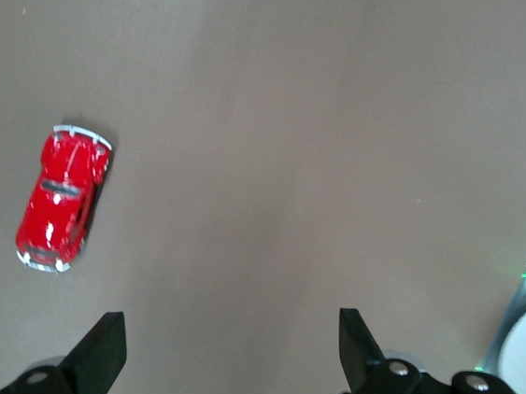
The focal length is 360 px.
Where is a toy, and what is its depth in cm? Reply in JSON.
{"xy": [53, 228], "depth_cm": 27.0}
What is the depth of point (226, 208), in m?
0.326
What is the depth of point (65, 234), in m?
0.275
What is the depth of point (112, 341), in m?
0.137
